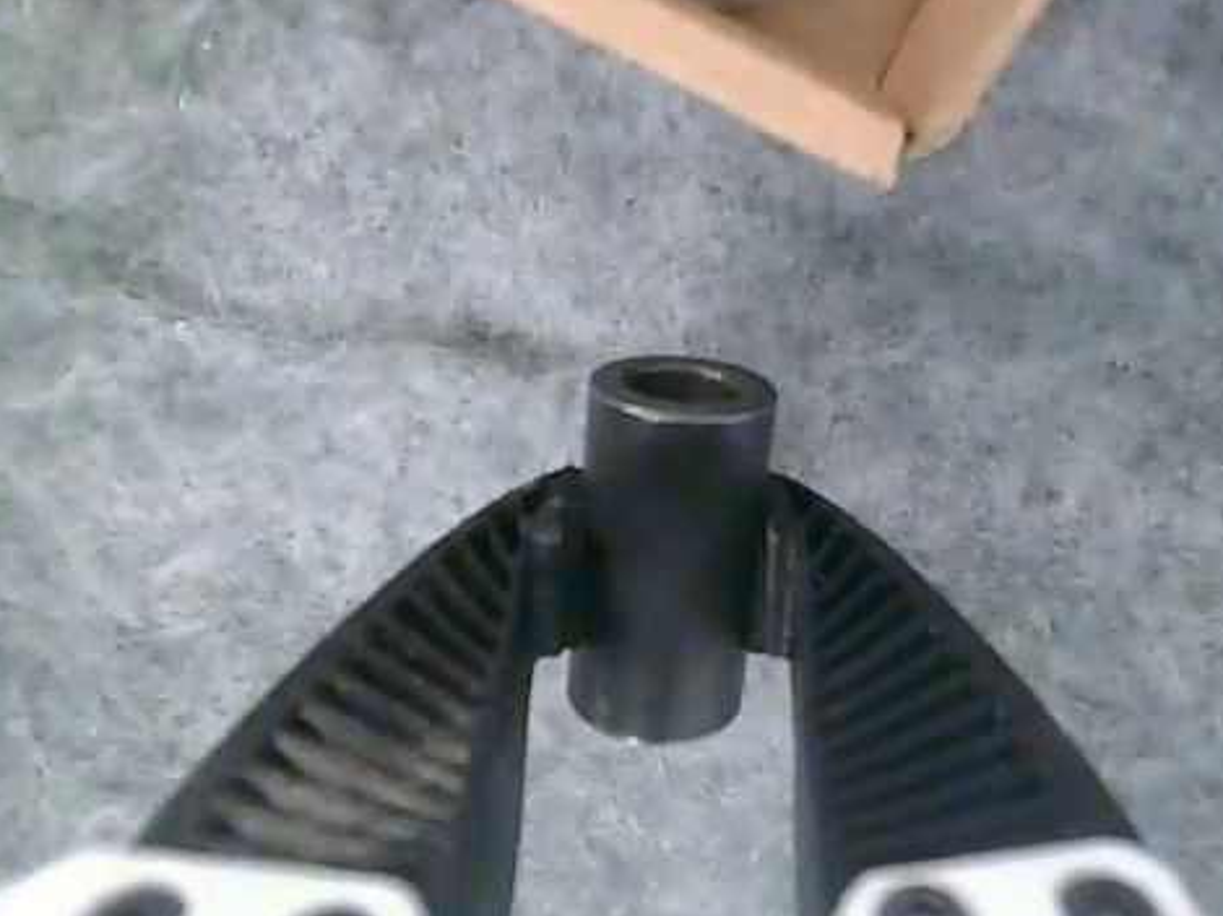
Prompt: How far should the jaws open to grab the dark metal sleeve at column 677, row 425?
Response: 1.8 centimetres

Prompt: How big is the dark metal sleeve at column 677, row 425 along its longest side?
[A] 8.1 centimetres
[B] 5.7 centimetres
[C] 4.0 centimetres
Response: C

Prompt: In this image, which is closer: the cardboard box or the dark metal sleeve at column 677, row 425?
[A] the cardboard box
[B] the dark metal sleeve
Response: B

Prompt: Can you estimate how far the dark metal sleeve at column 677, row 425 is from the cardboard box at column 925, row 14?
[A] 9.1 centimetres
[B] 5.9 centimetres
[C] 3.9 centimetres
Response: B

